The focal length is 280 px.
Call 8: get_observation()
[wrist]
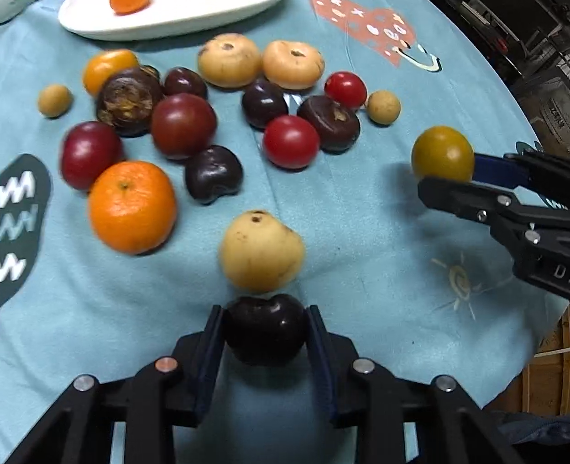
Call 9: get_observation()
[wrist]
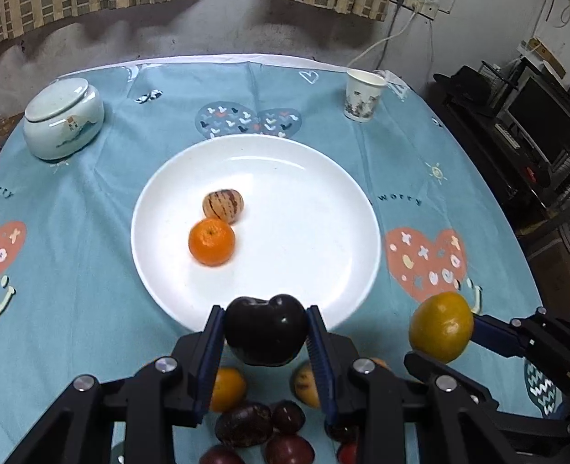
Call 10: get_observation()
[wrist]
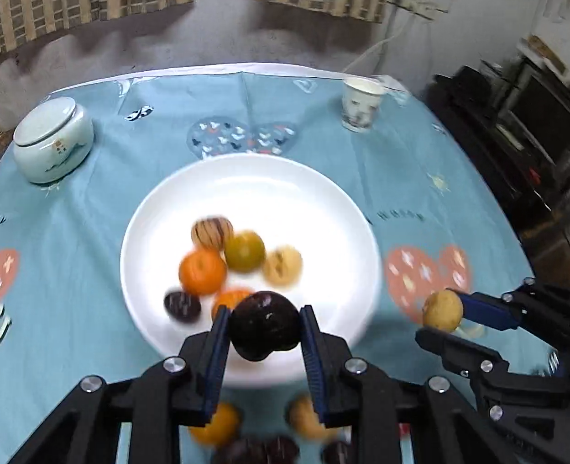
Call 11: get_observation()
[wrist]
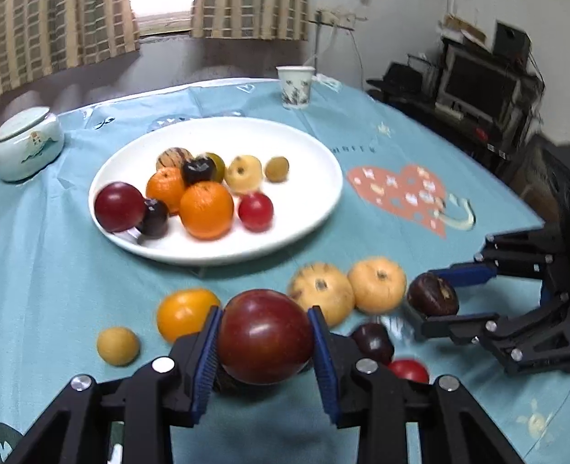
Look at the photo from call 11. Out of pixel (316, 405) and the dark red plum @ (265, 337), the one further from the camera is pixel (316, 405).
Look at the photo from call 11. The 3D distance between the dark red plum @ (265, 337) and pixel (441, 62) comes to 1.74 m.
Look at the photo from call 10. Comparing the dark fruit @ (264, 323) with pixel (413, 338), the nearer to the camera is the dark fruit @ (264, 323).
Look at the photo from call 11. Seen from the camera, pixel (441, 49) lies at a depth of 1.17 m.
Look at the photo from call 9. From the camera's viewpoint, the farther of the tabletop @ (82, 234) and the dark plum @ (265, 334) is the tabletop.
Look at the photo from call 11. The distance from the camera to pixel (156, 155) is 0.31 m.
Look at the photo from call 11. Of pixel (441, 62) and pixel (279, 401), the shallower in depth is pixel (279, 401).
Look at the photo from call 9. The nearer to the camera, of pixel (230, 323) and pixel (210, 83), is pixel (230, 323).
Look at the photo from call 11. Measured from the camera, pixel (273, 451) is 0.12 m away.
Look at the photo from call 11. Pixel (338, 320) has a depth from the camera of 0.17 m.
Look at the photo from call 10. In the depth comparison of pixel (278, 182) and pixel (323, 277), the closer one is pixel (323, 277).
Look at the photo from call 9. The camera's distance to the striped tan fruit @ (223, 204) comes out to 0.27 m.
